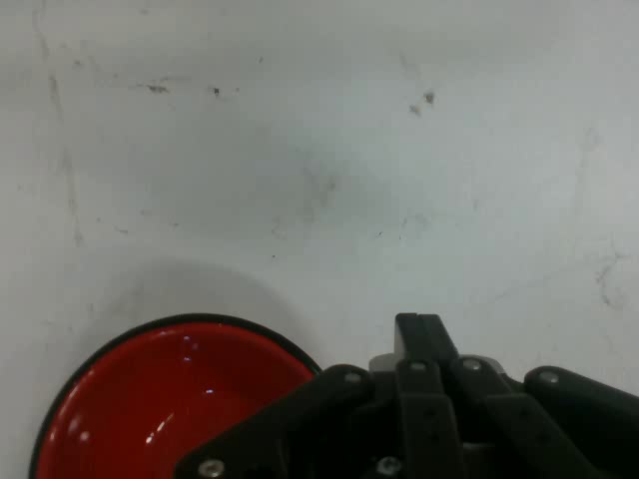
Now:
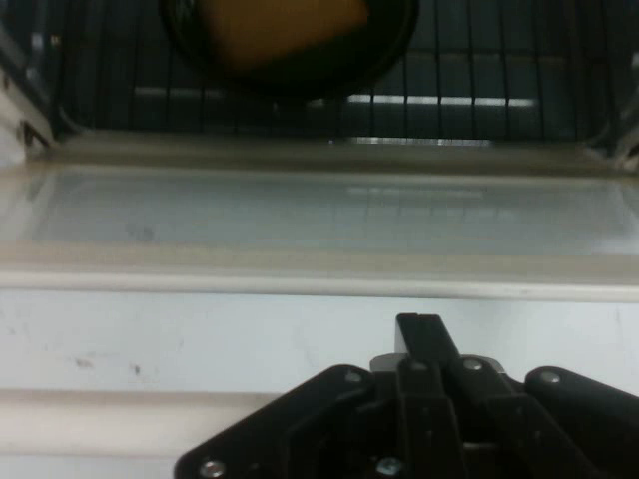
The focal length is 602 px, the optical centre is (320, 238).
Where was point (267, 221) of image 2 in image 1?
out of view
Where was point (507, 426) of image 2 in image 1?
on the gripper
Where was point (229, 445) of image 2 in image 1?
on the gripper
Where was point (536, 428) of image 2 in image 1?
on the gripper
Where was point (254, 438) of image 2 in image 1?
on the gripper
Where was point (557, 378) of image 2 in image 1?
on the gripper
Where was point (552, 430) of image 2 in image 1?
on the gripper
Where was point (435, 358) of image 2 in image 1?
on the gripper
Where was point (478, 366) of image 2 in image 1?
on the gripper
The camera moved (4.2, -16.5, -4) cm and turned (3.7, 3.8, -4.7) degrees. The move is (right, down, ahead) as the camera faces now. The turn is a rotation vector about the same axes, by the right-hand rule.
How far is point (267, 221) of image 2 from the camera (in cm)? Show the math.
Same point in image 1: out of view, so can't triangulate
Estimated depth ≈ 44.2 cm
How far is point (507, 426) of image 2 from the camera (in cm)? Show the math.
Same point in image 1: it moves with the camera, so can't triangulate
Estimated depth ≈ 11.0 cm
